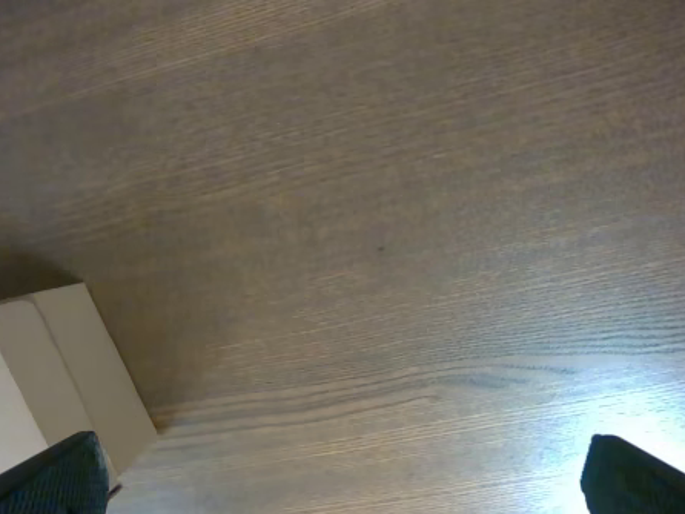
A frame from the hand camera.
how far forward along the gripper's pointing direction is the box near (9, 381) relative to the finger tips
About 15.7 cm.
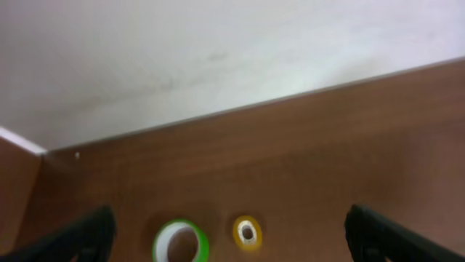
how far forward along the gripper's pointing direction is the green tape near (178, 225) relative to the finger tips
About 23.9 cm.
